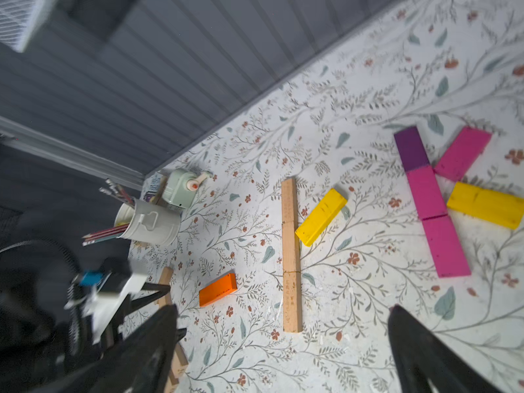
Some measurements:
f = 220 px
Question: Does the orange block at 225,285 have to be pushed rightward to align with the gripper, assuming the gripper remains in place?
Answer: yes

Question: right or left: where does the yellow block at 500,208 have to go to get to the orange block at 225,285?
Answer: left

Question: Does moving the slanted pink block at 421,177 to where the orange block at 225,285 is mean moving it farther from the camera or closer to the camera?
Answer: farther

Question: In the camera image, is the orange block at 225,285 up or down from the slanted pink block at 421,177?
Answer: down

